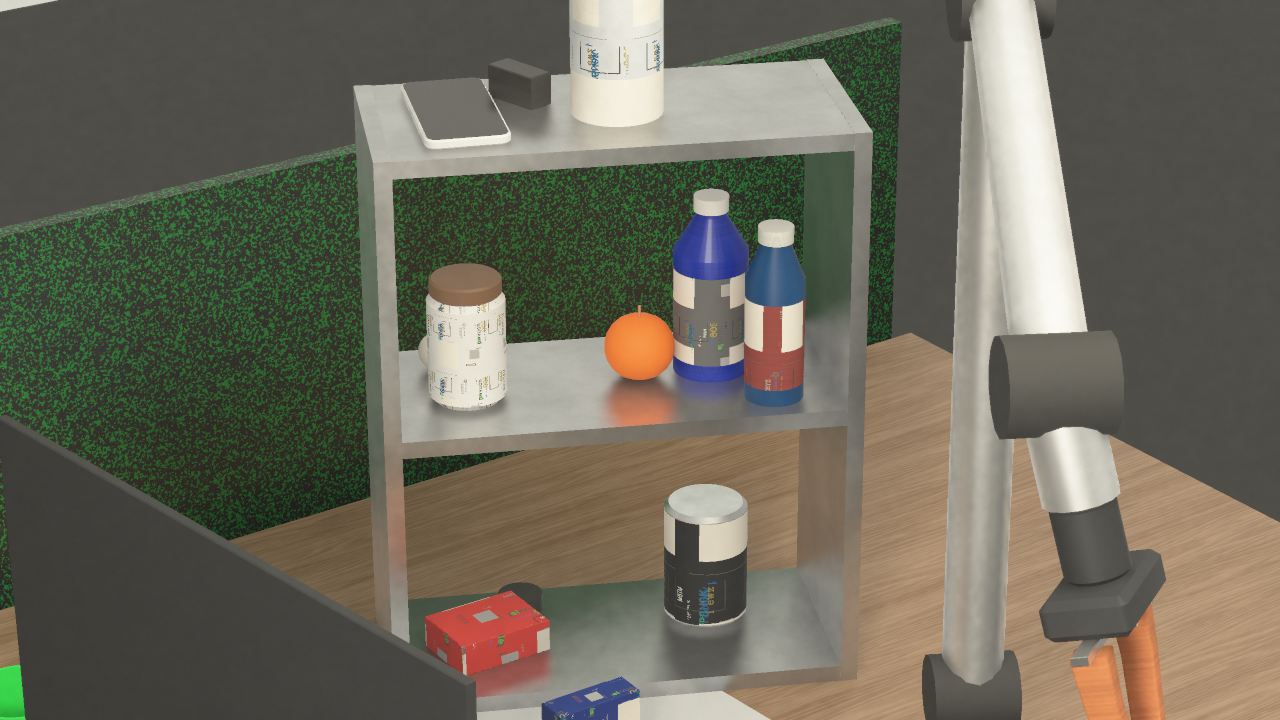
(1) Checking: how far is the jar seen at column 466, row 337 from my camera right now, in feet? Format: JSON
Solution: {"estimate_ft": 8.6}
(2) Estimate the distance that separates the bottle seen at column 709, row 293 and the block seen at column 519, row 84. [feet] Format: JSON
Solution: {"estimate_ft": 0.8}
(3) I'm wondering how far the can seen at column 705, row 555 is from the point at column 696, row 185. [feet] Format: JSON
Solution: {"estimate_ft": 1.9}
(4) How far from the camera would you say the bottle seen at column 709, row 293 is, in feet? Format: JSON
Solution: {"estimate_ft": 8.8}
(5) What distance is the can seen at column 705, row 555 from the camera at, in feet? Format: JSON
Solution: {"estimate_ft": 9.2}
